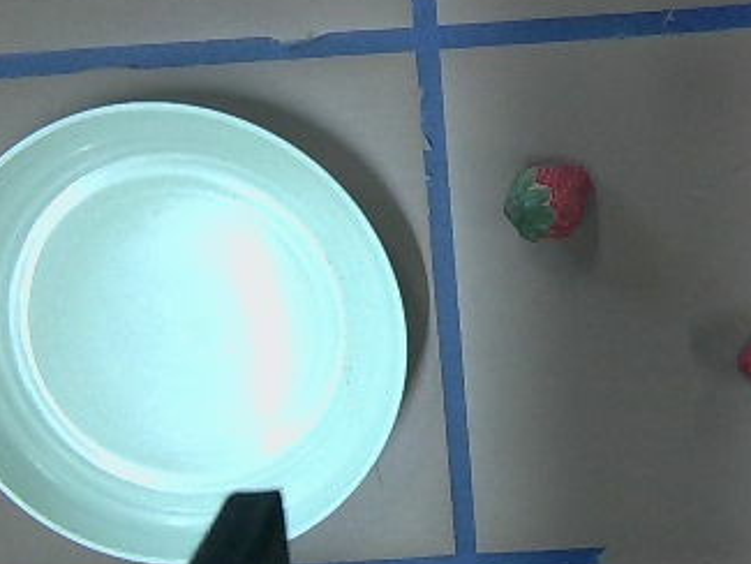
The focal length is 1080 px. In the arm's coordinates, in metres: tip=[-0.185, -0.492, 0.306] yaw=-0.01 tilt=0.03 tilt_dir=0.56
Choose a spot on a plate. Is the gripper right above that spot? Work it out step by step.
Plate: pixel (167, 313)
Going straight down, the gripper lands at: (561, 220)
Error right in the picture: about -0.170 m
Error up in the picture: about -0.041 m
Picture right, in the arm's axes = (cos(yaw), sin(yaw)) = (cos(-0.01), sin(-0.01)) = (1.000, -0.010)
Picture up, in the arm's axes = (-sin(yaw), cos(yaw)) = (0.010, 1.000)
Move = error right * picture right + error up * picture up = -0.170 * (1.000, -0.010) + (-0.041) * (0.010, 1.000) = (-0.170, -0.039) m
Goal = tip + move = (-0.185, -0.492) + (-0.170, -0.039) = (-0.355, -0.531) m
Distance to move = sqrt((-0.170)^2 + (-0.039)^2) = 0.174 m
Lined up (within 0.02 m)? 0.174 >= 0.02, so no
